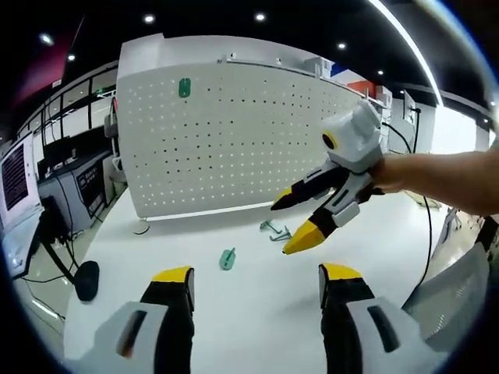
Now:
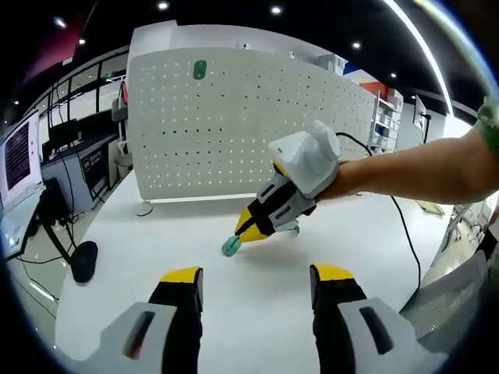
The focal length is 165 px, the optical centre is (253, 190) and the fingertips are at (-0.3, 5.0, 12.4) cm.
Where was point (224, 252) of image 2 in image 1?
[223, 265]
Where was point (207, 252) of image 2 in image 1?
[205, 267]
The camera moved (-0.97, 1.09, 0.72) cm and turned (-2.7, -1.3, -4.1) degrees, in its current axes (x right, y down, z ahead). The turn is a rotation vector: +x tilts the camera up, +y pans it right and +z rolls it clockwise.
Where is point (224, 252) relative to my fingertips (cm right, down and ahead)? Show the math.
Same point in image 1: (223, 265)
Lens distortion: small
Without the rotation = (223, 265) rotated by (2.7, 1.3, 4.1) degrees = (223, 253)
Parallax in x = 223 - 224 = -1 px, too small to triangulate
Depth: about 26.8 cm
Right of the camera: about -5.0 cm
Down from the camera: about 10.5 cm
From the fingertips = (right, down, depth) - fingertips = (-5.0, 10.5, 26.8) - (-0.3, 5.0, 12.4) = (-4.7, 5.5, 14.4) cm
Is that point where the fingertips would close? no
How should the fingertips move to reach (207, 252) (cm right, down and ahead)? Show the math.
Same point in image 1: (205, 267)
Lens distortion: too large to triangulate
Depth: about 26.9 cm
Right of the camera: about -8.3 cm
Down from the camera: about 10.9 cm
From the fingertips = (right, down, depth) - fingertips = (-8.3, 10.9, 26.9) - (-0.3, 5.0, 12.4) = (-8.0, 5.9, 14.5) cm
Is that point where the fingertips would close? no
